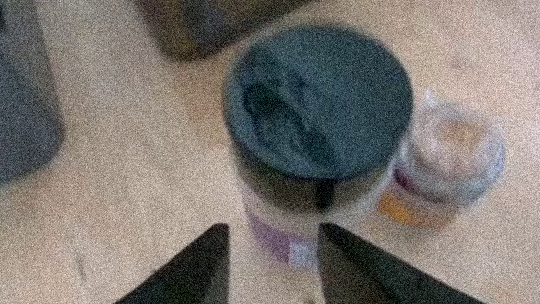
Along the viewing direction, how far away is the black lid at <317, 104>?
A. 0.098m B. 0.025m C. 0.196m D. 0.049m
A
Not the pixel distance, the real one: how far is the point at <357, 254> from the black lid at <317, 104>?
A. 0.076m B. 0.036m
B
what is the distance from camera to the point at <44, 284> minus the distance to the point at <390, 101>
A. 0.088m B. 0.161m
A
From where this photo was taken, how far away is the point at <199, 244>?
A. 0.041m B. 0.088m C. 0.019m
B
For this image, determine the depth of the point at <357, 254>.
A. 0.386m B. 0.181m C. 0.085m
C
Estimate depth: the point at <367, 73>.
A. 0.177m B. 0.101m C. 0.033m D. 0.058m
B
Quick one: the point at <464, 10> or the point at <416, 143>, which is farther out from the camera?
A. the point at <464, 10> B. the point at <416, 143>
A
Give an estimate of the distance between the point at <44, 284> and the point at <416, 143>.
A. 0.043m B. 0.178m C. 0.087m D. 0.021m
B
